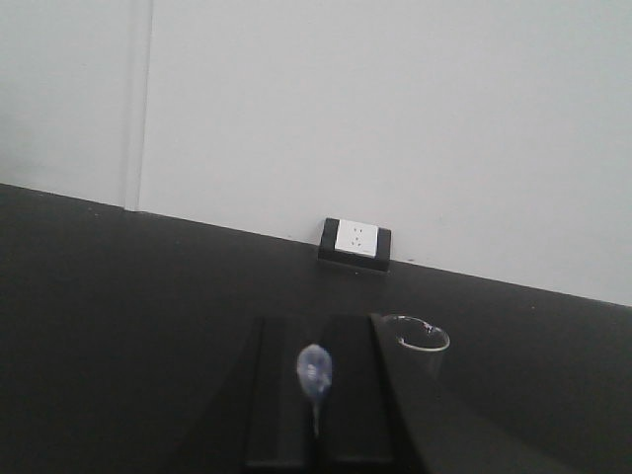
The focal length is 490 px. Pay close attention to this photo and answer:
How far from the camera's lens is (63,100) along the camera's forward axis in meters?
1.048

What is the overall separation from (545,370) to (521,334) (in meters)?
0.108

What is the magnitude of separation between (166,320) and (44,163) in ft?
2.119

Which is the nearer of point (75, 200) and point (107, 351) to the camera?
point (107, 351)

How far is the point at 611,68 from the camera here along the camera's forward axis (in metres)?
0.931

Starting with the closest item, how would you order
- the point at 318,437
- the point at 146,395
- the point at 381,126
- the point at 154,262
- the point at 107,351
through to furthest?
the point at 318,437, the point at 146,395, the point at 107,351, the point at 154,262, the point at 381,126

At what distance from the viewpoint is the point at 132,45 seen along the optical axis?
1.004m

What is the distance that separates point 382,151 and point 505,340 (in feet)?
1.432

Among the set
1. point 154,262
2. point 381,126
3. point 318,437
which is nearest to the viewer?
point 318,437

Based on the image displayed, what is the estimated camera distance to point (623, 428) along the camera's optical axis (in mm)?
612

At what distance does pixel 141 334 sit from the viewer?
0.618 m

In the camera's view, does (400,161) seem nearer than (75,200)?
Yes

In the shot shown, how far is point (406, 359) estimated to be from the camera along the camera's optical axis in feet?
0.316

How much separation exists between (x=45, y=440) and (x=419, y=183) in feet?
2.608

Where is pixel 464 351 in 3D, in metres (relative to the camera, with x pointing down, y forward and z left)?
(0.194, 0.730, -0.220)

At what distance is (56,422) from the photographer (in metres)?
0.453

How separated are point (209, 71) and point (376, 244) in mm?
495

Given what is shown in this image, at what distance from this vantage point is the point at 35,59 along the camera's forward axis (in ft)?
3.376

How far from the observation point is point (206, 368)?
57.2cm

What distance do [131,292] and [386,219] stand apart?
0.549 metres

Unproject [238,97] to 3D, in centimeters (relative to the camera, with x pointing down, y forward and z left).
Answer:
(-25.6, 101.1, 16.3)

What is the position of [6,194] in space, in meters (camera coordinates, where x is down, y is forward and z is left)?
(-0.058, 1.060, 0.671)

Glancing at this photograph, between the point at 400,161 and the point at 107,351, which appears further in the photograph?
the point at 400,161
